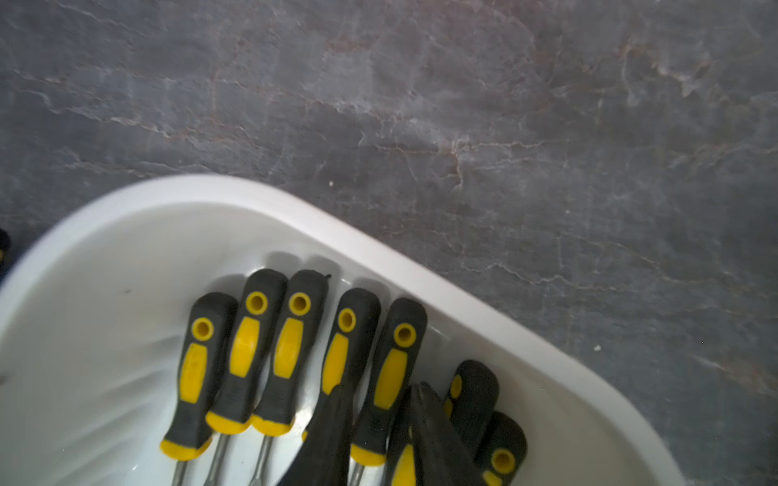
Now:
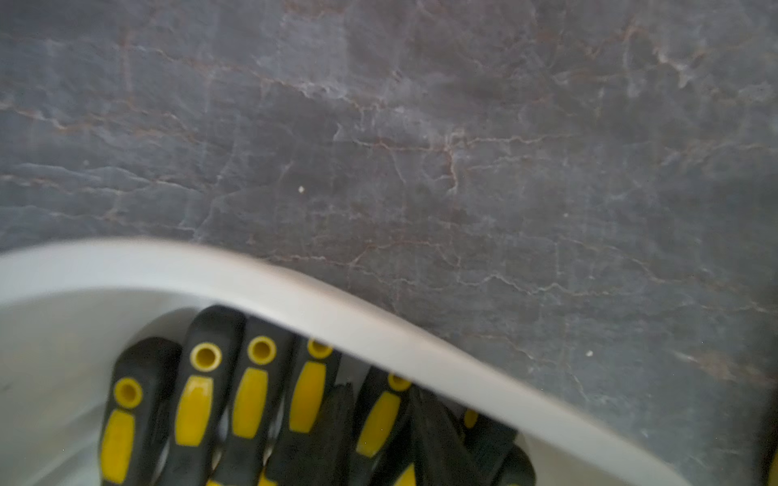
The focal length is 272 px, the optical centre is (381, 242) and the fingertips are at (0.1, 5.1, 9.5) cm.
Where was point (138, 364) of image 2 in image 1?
[210, 307]
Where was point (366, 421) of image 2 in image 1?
[379, 376]
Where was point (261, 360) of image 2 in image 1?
[298, 312]
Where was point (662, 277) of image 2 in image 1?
[676, 277]
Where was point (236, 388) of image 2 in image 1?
[277, 335]
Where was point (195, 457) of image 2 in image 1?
[242, 388]
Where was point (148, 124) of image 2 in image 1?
[224, 134]
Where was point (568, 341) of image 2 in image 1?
[573, 333]
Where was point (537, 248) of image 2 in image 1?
[538, 241]
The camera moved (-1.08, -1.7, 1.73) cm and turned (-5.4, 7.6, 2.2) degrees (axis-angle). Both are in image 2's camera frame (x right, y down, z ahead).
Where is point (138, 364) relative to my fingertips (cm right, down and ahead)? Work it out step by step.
Same point in image 1: (210, 307)
Lens distortion: small
With the camera's turn undone = (210, 307) rotated by (5.4, -7.6, -2.2) degrees = (161, 293)
Parallax in y = 293 − 364 = -71 px
Pixels from centre = 293 − 242 = 51 px
Depth = (focal length × move down − pixels from centre × move ahead) / parallax = (272 × (-1.7) − 51 × 1.73) / (-71) = (-462.4 − 88.23) / (-71) = -550.63 / (-71) = 7.8 cm
Right of the camera ≈ -6.9 cm
Down from the camera ≈ 3.3 cm
From the fingertips = (right, down, depth) − fingertips = (-6.9, 3.3, 7.8) − (0.1, 5.1, 9.5) = (-7.0, -1.8, -1.7) cm
Is that point where the fingertips would close? no
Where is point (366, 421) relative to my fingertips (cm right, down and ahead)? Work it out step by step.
Same point in image 1: (379, 376)
Lens distortion: small
With the camera's turn undone = (379, 376) rotated by (5.4, -7.6, -2.2) degrees = (348, 347)
Parallax in y = 347 − 421 = -74 px
Pixels from centre = 347 − 242 = 105 px
Depth = (focal length × move down − pixels from centre × move ahead) / parallax = (272 × (-1.7) − 105 × 1.73) / (-74) = (-462.4 − 181.65) / (-74) = -644.05 / (-74) = 8.7 cm
Right of the camera ≈ -0.5 cm
Down from the camera ≈ 5.4 cm
From the fingertips = (right, down, depth) − fingertips = (-0.5, 5.4, 8.7) − (0.1, 5.1, 9.5) = (-0.6, 0.3, -0.8) cm
Is that point where the fingertips would close? yes
